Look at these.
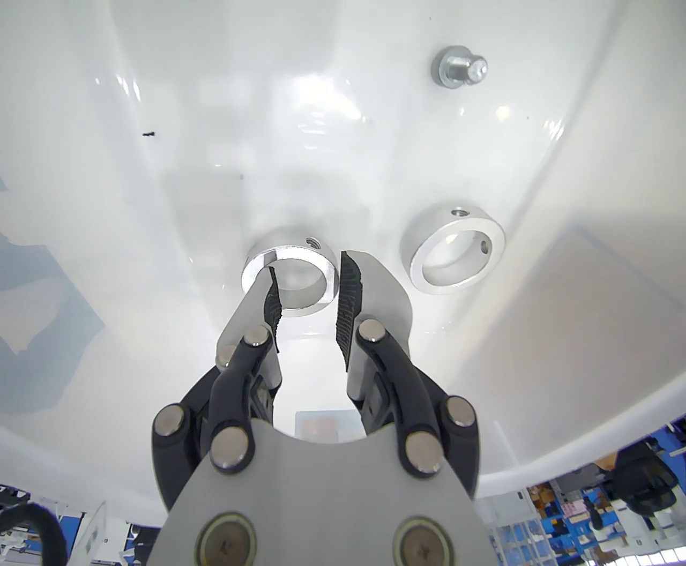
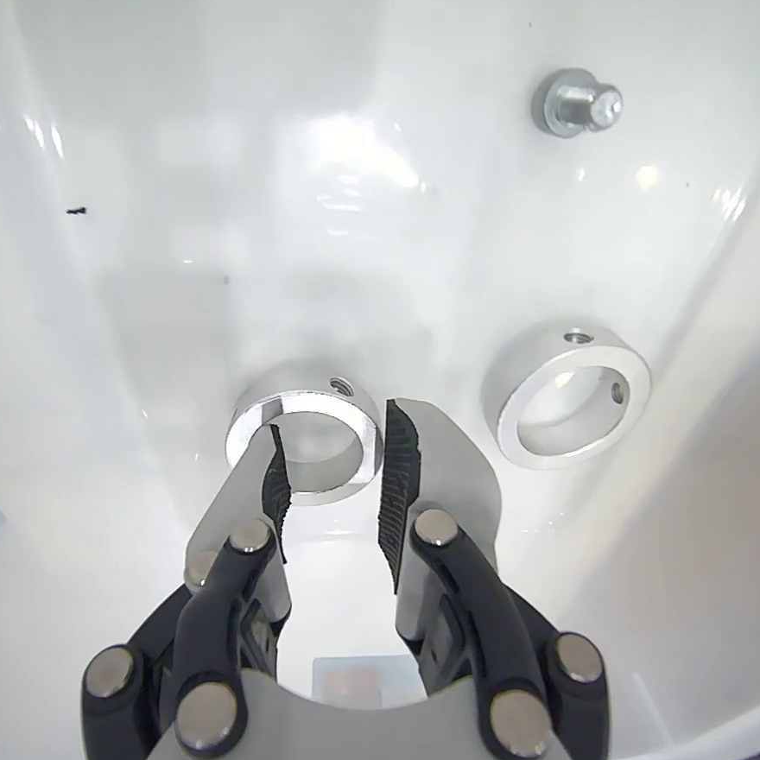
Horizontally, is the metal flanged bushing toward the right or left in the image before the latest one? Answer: right
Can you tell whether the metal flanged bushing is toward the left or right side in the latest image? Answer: right
